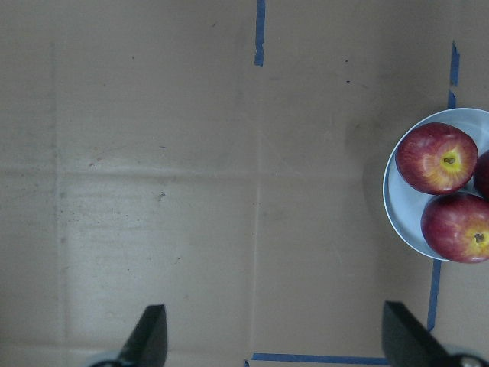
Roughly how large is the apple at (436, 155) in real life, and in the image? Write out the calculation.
True span ≈ 7.5 cm
Opposite edges: (422, 192), (449, 125)
Span in the image = √((449 - 422)² + (192 - 125)²) = 72 px
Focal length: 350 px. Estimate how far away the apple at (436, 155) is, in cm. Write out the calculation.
Depth = focal length × true span / span in the image = 350 × 7.5 / 72 = 36.5 cm
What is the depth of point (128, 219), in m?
0.44
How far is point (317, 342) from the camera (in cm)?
45.7
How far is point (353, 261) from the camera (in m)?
0.45
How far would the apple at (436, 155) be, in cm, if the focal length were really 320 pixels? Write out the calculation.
Depth = focal length × true span / span in the image = 320 × 7.5 / 72 = 33.3 cm
